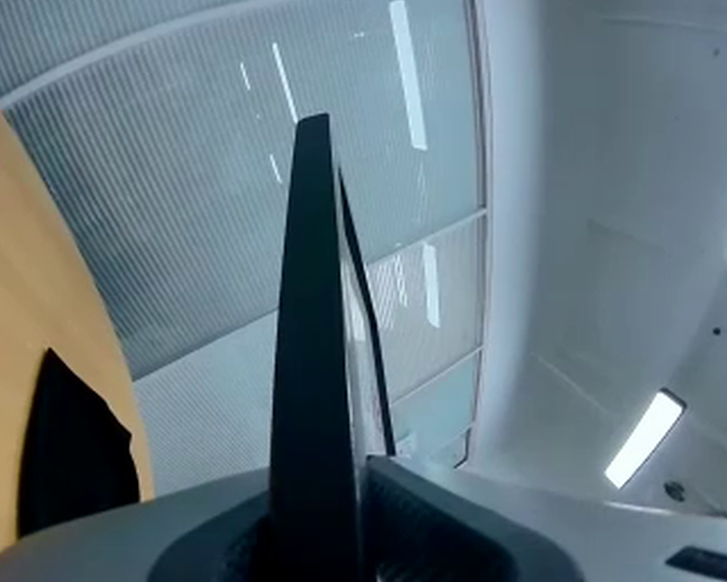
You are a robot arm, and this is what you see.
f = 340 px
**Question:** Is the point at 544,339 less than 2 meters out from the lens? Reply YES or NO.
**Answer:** NO.

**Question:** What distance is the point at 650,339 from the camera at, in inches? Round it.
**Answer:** 76

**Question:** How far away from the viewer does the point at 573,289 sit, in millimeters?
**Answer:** 2264

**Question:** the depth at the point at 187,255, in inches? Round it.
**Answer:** 45

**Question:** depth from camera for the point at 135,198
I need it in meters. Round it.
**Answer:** 0.98

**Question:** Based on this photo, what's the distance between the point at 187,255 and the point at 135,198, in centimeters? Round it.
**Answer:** 27

